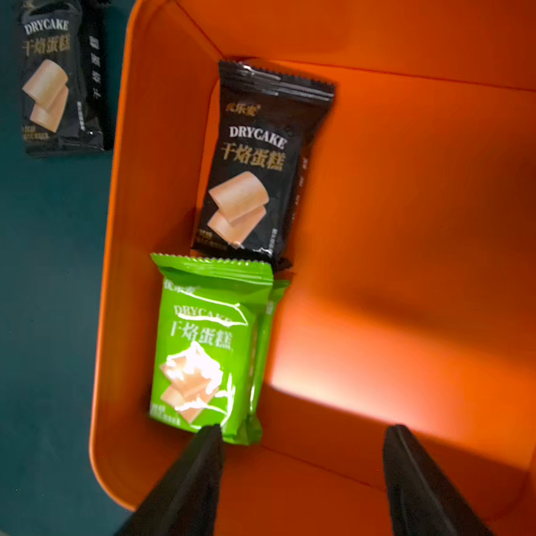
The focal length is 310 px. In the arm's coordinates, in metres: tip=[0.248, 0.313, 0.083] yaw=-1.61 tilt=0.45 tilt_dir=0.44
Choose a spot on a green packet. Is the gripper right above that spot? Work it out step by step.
Green packet: at (207, 345)
Going straight down, the gripper lands at: (320, 369)
Gap right in the picture ≈ -0.048 m
Gap up in the picture ≈ 0.017 m
Picture right, in the arm's axes = (cos(yaw), sin(yaw)) = (cos(-1.61), sin(-1.61)) = (-0.039, -0.999)
Picture up, in the arm's axes = (-sin(yaw), cos(yaw)) = (0.999, -0.039)
Move = gap right × picture right + gap up × picture up = -0.048 × (-0.039, -0.999) + 0.017 × (0.999, -0.039) = (0.019, 0.047) m
Goal = tip + move = (0.248, 0.313) + (0.019, 0.047) = (0.267, 0.360) m
Length of the move = √(0.019² + 0.047²) = 0.051 m
Lined up (within 0.02 m)? 0.051 ≥ 0.02, so no
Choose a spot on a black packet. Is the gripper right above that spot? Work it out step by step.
Black packet: at (255, 163)
Going straight down, the gripper lands at: (320, 369)
Gap right in the picture ≈ -0.028 m
Gap up in the picture ≈ 0.094 m
Picture right, in the arm's axes = (cos(yaw), sin(yaw)) = (cos(-1.61), sin(-1.61)) = (-0.039, -0.999)
Picture up, in the arm's axes = (-sin(yaw), cos(yaw)) = (0.999, -0.039)
Move = gap right × picture right + gap up × picture up = -0.028 × (-0.039, -0.999) + 0.094 × (0.999, -0.039) = (0.095, 0.024) m
Goal = tip + move = (0.248, 0.313) + (0.095, 0.024) = (0.343, 0.337) m
Length of the move = √(0.095² + 0.024²) = 0.098 m
Lined up (within 0.02 m)? 0.098 ≥ 0.02, so no
